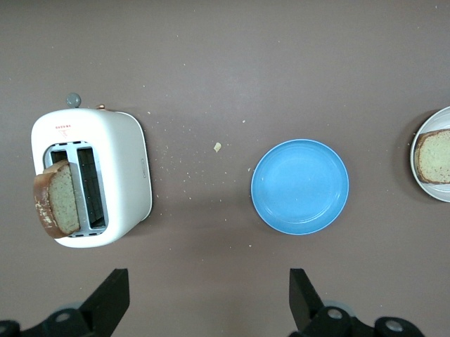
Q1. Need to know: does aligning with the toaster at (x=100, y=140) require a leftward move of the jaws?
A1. yes

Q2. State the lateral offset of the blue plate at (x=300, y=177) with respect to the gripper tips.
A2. right 16.2 cm

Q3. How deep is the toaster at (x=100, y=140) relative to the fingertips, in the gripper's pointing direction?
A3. 25.4 cm

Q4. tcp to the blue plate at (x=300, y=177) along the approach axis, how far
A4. 40.4 cm

